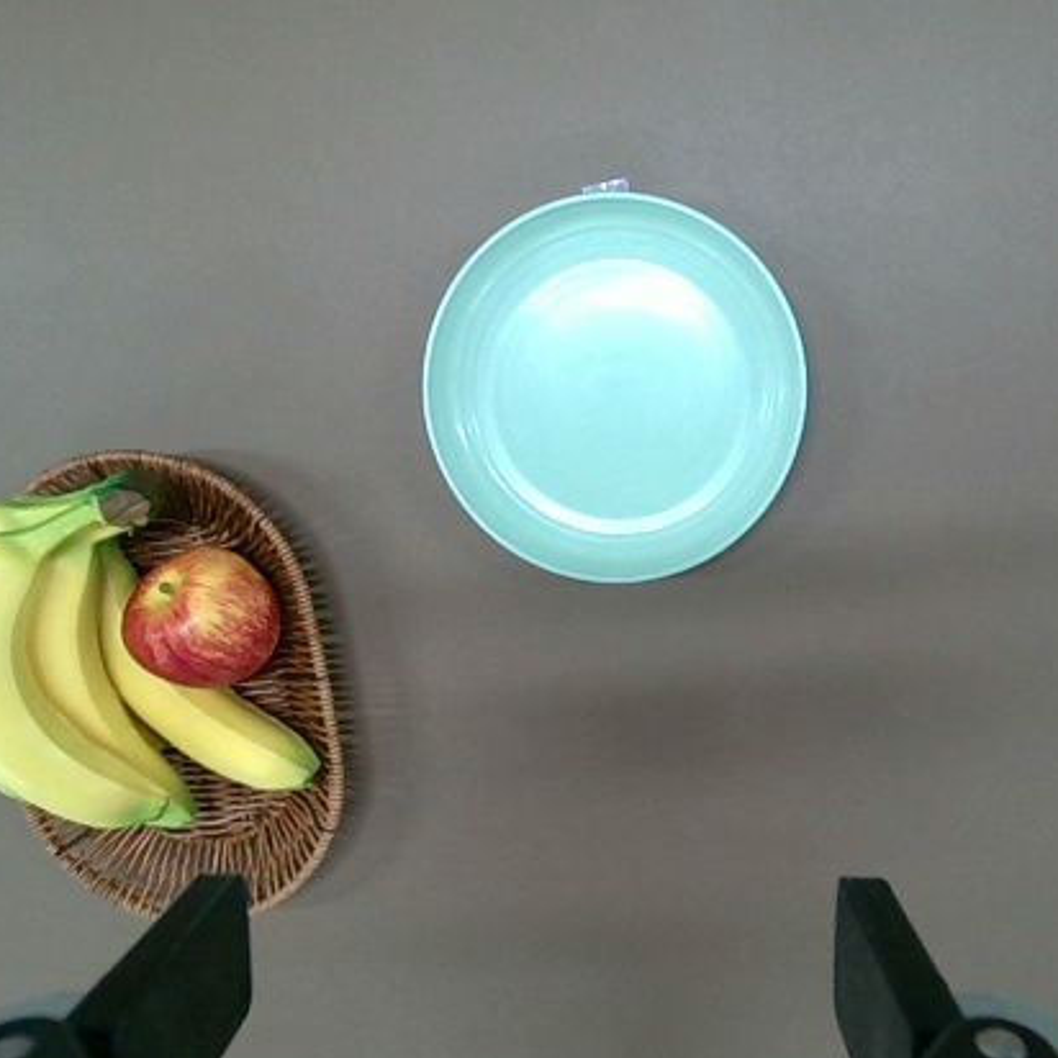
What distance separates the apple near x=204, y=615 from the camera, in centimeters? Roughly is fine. 50 cm
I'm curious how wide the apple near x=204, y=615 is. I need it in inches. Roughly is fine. 3 in
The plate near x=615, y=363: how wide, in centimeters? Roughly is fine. 20 cm
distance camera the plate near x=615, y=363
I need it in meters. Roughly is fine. 0.53 m
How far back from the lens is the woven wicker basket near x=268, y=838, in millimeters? 581 mm
